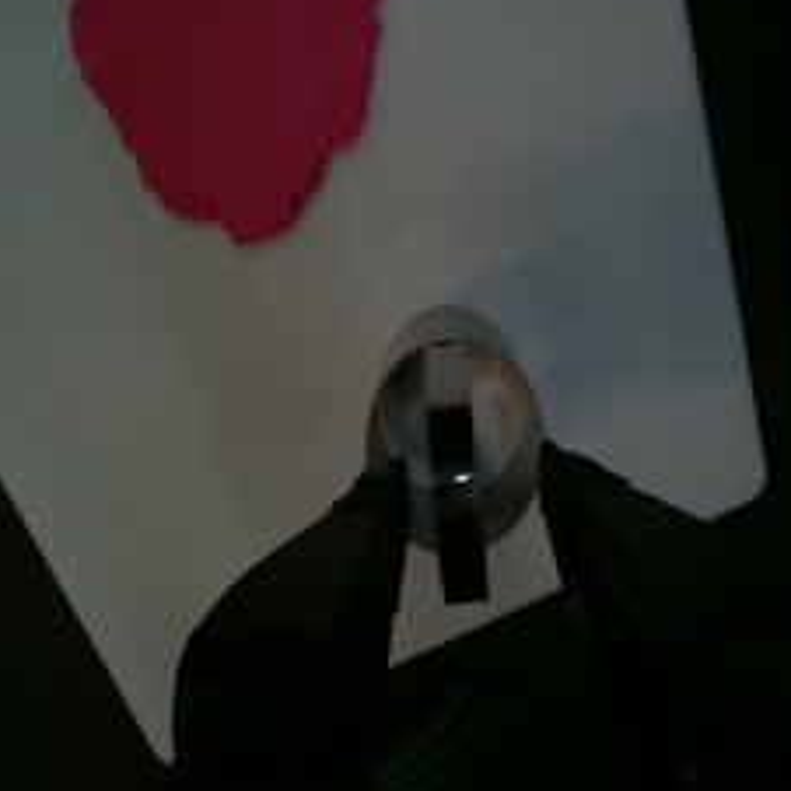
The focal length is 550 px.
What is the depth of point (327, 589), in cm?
8.4
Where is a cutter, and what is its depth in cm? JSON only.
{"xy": [456, 418], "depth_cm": 13.7}
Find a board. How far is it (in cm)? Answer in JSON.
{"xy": [526, 180], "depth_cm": 18.1}
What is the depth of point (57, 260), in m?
0.183
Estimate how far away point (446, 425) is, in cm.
13.7
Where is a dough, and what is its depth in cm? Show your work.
Pixel: (236, 96)
Edges: (103, 106), (365, 106)
Apparent span = 365 - 103 = 262 px
Actual span ≈ 8.3 cm
Distance from the camera = focal length * actual span / apparent span = 550 * 8.3 / 262 = 17.4 cm
